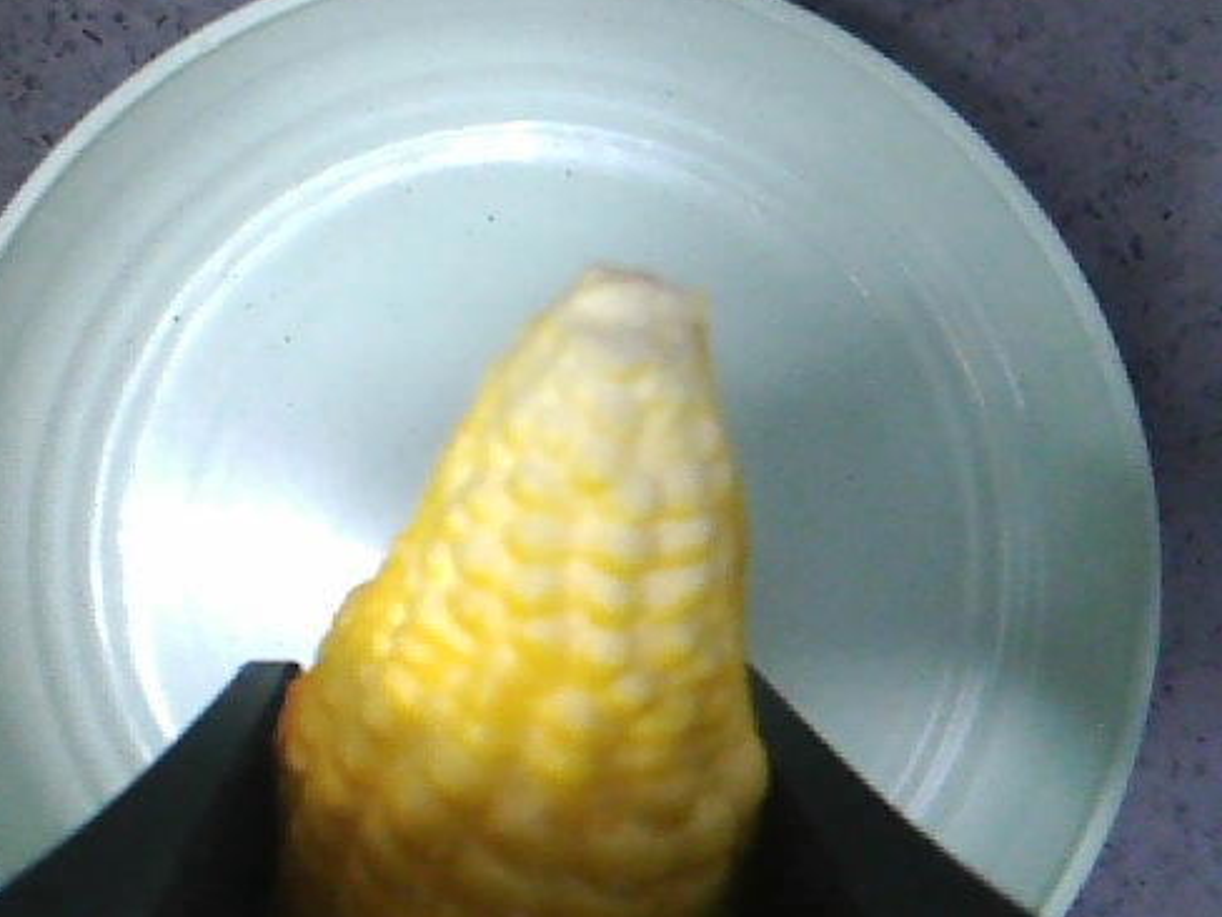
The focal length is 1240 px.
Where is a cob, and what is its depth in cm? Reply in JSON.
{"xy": [522, 757], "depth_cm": 8.7}
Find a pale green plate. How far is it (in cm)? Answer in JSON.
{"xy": [221, 331], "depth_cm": 21.4}
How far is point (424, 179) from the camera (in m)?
0.21
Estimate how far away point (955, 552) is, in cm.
20.3
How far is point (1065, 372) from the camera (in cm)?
19.0
